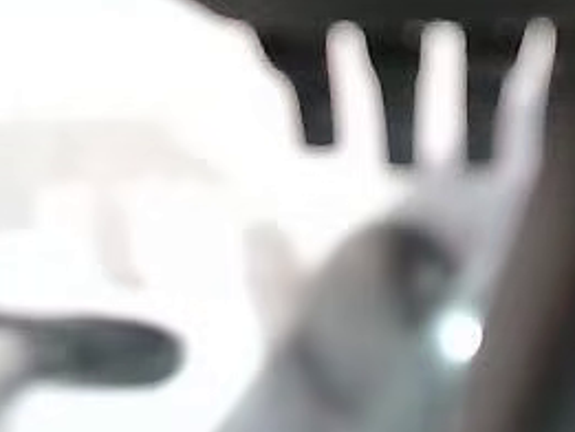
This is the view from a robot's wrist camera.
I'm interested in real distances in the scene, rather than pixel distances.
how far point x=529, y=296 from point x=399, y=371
about 173 millimetres

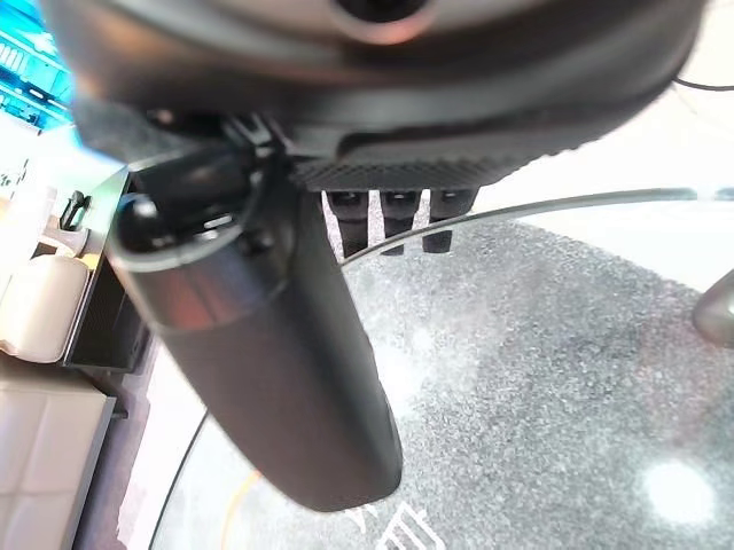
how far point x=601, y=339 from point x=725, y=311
about 116 millimetres

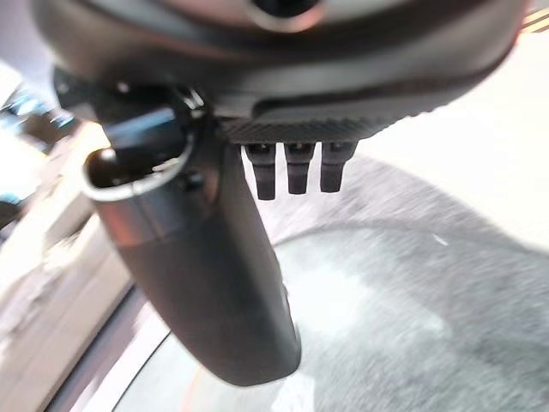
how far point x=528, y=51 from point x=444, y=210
about 298 millimetres

